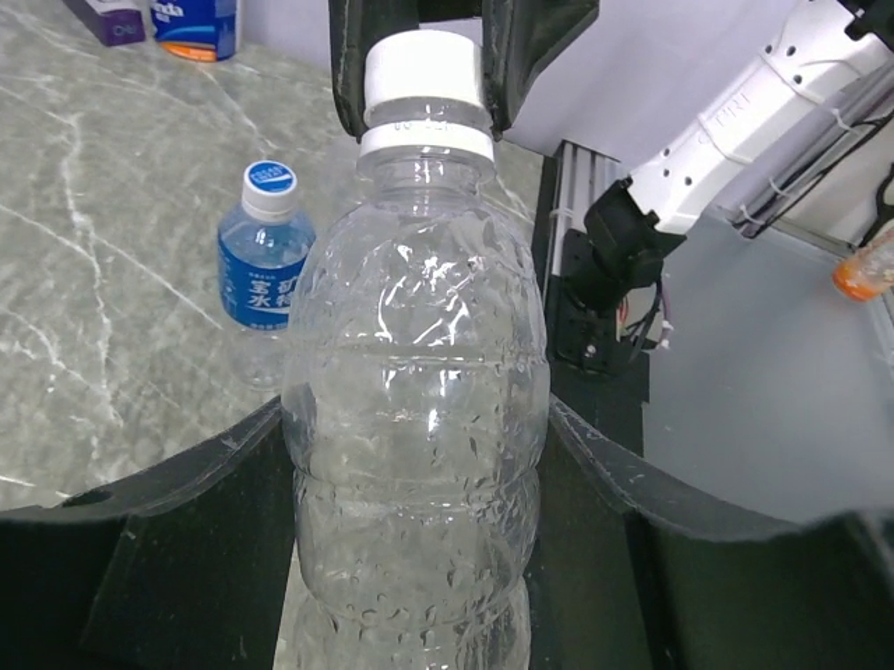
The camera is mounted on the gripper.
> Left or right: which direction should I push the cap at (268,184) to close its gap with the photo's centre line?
Right.
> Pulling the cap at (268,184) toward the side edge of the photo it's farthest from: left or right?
Right.
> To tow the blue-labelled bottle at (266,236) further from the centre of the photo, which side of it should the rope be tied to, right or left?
Left.
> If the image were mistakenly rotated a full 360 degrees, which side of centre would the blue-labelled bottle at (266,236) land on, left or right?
Left.
